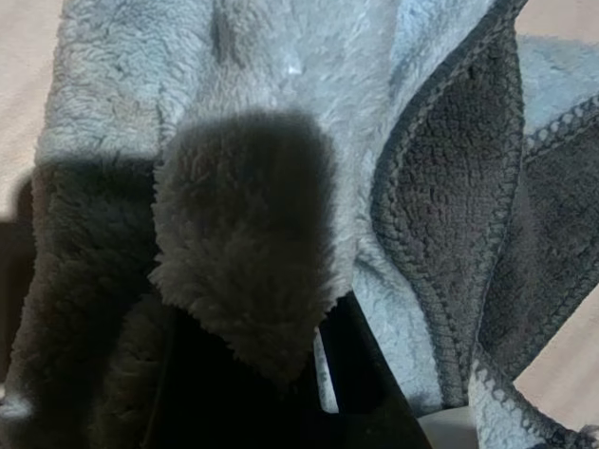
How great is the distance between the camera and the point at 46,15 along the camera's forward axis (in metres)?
0.119

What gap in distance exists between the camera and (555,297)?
0.149m

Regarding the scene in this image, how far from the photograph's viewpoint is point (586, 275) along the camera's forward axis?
153 millimetres

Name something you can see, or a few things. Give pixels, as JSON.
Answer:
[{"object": "crumpled pale-blue fleece cloth", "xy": [265, 98]}]

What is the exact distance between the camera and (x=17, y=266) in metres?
0.119

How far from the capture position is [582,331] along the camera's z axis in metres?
0.151
